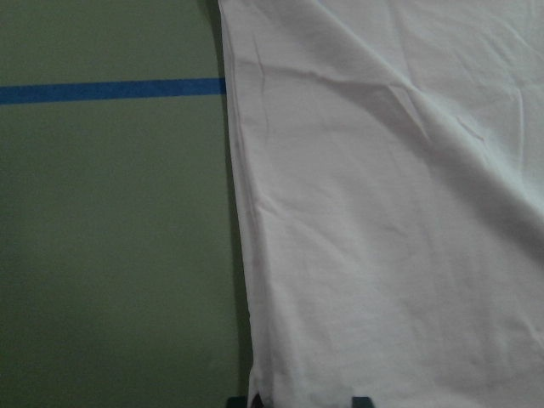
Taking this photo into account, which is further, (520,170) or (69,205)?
(520,170)

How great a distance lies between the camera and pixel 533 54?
0.242 metres

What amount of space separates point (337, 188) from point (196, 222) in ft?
0.231

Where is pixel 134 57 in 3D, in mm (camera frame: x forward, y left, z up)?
(207, 72, 78)

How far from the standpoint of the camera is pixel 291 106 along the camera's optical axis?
0.683 ft

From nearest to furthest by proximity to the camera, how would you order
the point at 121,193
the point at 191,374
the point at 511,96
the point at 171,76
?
the point at 191,374
the point at 121,193
the point at 171,76
the point at 511,96

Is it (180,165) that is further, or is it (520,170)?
(520,170)

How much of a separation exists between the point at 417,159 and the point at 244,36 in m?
0.115

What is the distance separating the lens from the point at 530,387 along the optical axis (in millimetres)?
181

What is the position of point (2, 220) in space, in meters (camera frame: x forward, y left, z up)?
(0.175, 0.120, -0.006)

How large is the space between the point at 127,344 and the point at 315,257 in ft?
0.296

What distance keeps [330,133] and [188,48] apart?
9.0 cm

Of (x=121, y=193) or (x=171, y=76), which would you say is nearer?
(x=121, y=193)

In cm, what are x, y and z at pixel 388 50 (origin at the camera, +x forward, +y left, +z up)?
(22.8, -6.7, 9.0)

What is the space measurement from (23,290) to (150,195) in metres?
0.066

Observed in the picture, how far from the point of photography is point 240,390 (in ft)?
0.545

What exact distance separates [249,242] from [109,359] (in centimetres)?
7.6

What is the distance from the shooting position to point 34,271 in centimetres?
17.1

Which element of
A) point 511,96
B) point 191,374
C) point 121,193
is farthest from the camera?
point 511,96

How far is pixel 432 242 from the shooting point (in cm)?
19.5

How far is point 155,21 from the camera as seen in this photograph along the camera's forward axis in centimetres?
21.6

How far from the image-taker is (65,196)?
0.182m

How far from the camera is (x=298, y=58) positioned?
0.217 meters
